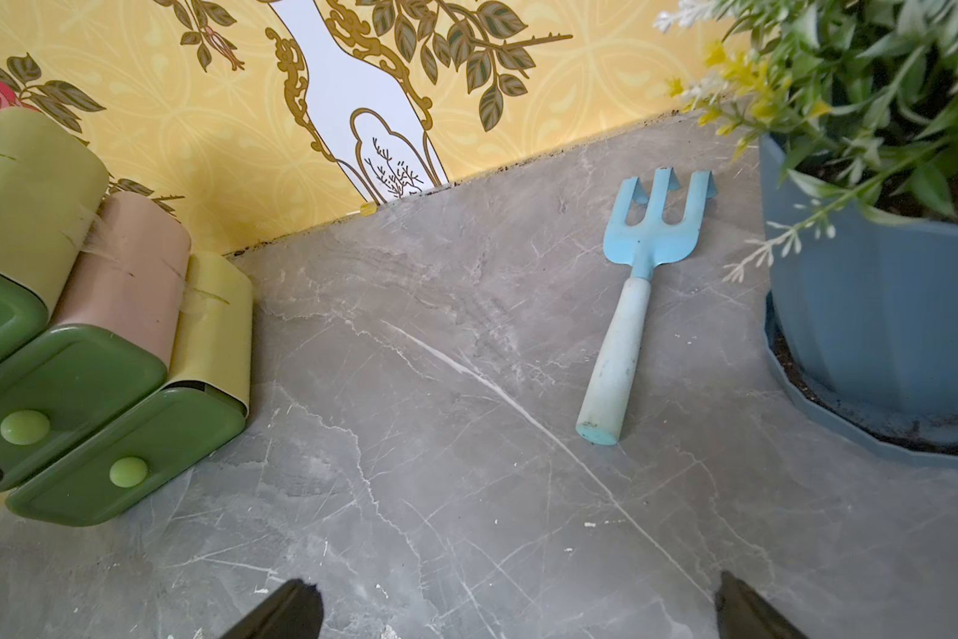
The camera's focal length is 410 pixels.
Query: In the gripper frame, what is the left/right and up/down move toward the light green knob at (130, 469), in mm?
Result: The in-plane displacement from the gripper axis to the light green knob at (130, 469) amounts to 325mm to the left and 142mm down.
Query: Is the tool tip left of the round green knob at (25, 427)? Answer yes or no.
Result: no
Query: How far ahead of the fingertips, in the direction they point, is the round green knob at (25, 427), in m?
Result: I'd say 0.182m.
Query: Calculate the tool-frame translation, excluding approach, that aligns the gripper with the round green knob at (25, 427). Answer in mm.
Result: It's 351mm to the left and 81mm down in the gripper's frame.
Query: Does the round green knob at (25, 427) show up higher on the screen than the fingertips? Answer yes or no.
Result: Yes.
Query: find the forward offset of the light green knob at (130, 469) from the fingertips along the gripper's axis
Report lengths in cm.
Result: I'd say 21.3cm.
